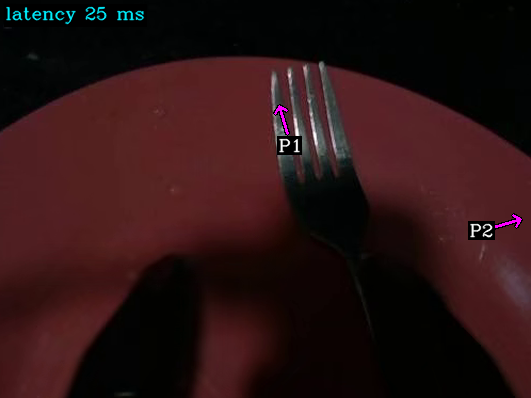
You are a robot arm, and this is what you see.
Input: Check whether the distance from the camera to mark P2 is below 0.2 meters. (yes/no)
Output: Yes.
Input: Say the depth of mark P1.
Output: The camera is 0.12 meters from mark P1.
